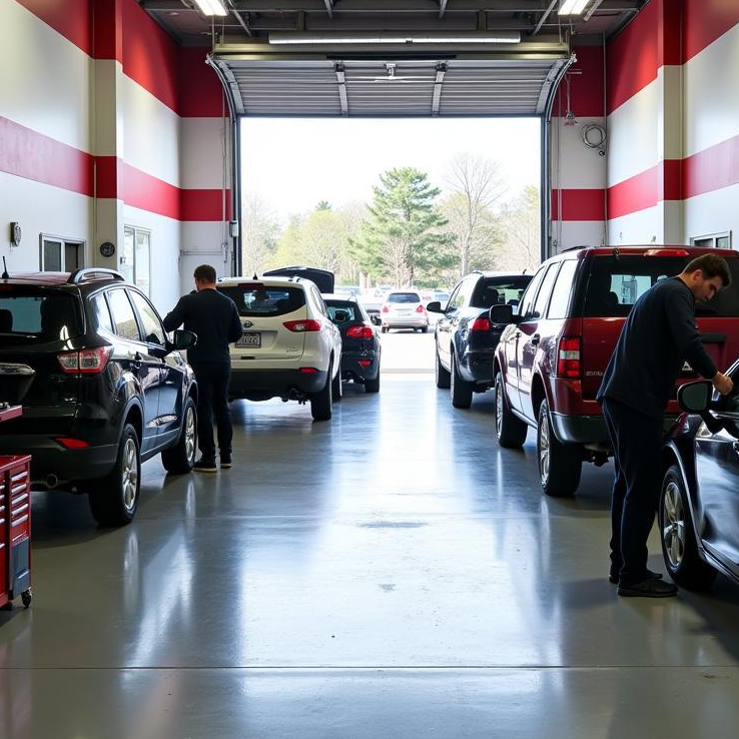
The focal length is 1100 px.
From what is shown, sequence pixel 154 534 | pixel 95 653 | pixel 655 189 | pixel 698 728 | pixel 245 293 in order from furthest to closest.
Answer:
pixel 655 189 → pixel 245 293 → pixel 154 534 → pixel 95 653 → pixel 698 728

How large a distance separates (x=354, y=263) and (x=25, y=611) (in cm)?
6438

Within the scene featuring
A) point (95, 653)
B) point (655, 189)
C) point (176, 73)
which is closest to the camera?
point (95, 653)

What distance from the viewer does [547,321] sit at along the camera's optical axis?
8490mm

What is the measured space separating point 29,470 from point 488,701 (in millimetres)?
3204

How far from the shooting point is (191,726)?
159 inches

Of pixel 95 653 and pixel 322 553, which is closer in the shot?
pixel 95 653

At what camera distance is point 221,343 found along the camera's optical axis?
9632 millimetres

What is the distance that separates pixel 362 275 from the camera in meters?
68.9

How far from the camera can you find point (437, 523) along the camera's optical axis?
7.53 meters

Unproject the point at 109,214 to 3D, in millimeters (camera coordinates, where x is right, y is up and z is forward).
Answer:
(-4442, 2651, 18817)

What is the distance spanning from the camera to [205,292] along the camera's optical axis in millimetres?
9659

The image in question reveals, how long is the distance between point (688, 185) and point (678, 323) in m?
14.2

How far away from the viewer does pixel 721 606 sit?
5523mm

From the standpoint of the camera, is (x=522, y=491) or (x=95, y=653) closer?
(x=95, y=653)

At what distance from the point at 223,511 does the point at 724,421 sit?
13.4 ft

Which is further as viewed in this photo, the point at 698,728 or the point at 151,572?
the point at 151,572

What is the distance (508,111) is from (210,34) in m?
7.12

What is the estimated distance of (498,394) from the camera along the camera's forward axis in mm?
11208

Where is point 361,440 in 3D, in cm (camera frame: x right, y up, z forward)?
(-8, -75, 1166)

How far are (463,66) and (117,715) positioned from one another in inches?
803

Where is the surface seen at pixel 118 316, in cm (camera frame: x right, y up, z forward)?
(-177, 37, 780)

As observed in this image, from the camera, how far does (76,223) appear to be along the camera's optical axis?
1785 cm
